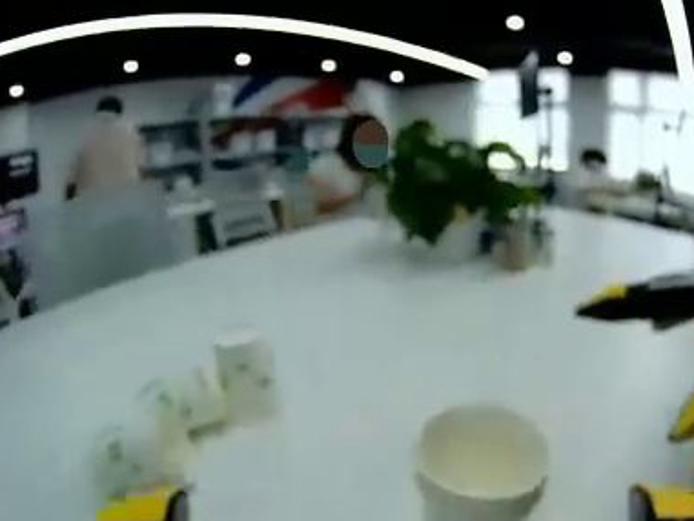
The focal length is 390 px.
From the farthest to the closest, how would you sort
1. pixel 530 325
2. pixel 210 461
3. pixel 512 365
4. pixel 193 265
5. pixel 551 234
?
pixel 193 265 > pixel 551 234 > pixel 530 325 > pixel 512 365 > pixel 210 461

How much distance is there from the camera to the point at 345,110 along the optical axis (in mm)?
6335

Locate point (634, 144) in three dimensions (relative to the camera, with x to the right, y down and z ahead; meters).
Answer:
(3.809, -1.803, 4.099)

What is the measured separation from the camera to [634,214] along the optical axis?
2.602 metres

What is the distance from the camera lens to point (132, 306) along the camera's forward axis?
2.456 ft

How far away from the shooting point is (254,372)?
1.144ft

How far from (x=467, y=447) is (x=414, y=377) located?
0.783 ft

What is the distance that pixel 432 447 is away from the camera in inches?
7.14

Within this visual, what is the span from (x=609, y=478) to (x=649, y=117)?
5.725m

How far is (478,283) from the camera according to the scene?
71.6cm

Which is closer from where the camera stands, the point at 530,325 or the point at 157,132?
the point at 530,325

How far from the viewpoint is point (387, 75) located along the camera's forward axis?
21.511 ft

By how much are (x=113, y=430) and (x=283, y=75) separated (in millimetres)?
6209

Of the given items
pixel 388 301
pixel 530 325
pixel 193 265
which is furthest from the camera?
pixel 193 265

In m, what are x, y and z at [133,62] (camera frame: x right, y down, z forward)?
(-2.806, -2.661, 4.013)

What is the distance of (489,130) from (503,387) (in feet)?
20.183

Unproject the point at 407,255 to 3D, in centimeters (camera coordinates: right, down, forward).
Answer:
(14.7, -1.2, 94.5)

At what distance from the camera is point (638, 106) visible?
12.961 feet

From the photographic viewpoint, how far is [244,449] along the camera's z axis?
319 millimetres

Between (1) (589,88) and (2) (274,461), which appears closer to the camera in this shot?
(2) (274,461)

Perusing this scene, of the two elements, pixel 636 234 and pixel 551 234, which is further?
pixel 636 234

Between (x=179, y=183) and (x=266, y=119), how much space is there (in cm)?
161.8

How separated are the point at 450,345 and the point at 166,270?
2.800 ft
